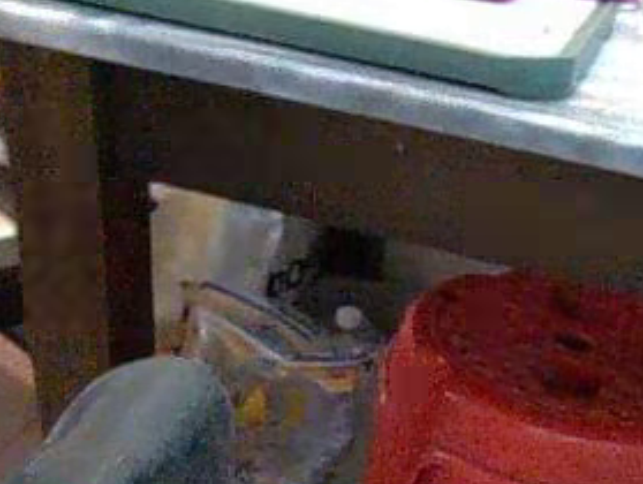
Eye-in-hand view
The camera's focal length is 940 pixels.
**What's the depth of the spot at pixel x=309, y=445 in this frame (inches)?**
38.9 in

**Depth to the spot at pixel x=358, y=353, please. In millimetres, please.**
950 mm

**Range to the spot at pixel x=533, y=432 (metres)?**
0.652 m

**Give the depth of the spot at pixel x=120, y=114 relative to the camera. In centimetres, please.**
58.1 cm

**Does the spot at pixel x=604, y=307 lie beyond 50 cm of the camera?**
yep

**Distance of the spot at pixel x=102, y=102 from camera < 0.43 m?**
nope

